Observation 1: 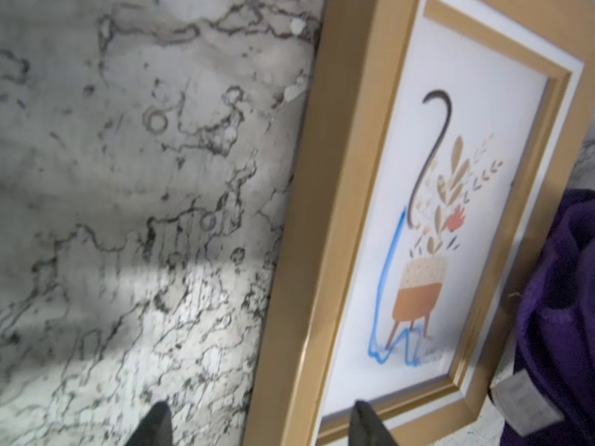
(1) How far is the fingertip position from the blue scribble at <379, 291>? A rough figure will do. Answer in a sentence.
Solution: The straight-line distance between the gripper tips and the blue scribble at <379, 291> is 7 cm.
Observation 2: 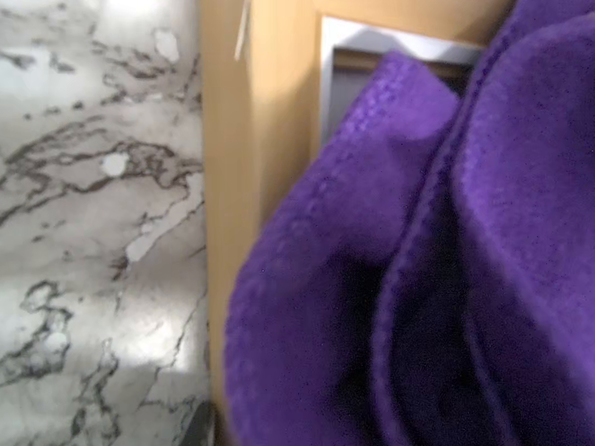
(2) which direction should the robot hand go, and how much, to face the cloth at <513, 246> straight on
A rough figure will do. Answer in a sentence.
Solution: The planar move that aligns the end effector with the cloth at <513, 246> is 5 cm to the right and 5 cm up.
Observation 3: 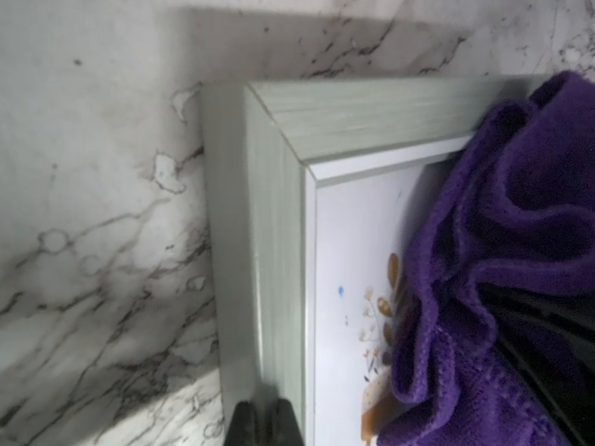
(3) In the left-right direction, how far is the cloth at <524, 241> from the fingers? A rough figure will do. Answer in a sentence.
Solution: The TCP must translate sideways to align with the cloth at <524, 241>, by 8 cm to the right.
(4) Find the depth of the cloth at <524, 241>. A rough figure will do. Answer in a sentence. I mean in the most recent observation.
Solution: The camera is separated from the cloth at <524, 241> by 11 cm.
